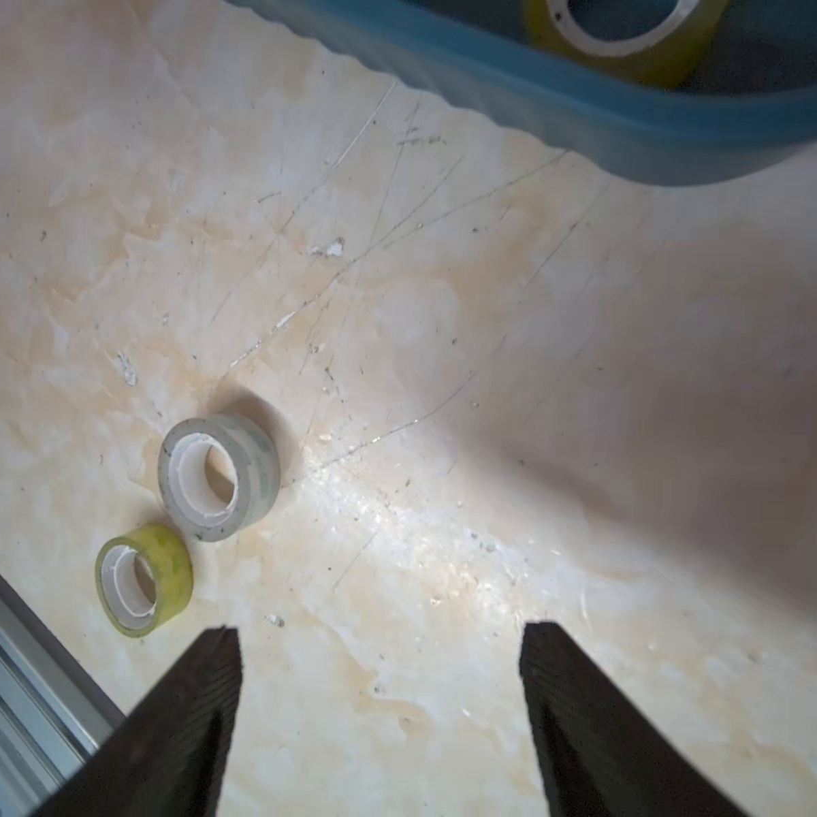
which way to nudge the arm for the yellowish tape roll located at x=132, y=577, left or right Answer: Confirmed: left.
What is the projected distance from the fingertips to the yellowish tape roll located at x=132, y=577 along the approach direction, in cm? Answer: The yellowish tape roll located at x=132, y=577 is 9.8 cm ahead.
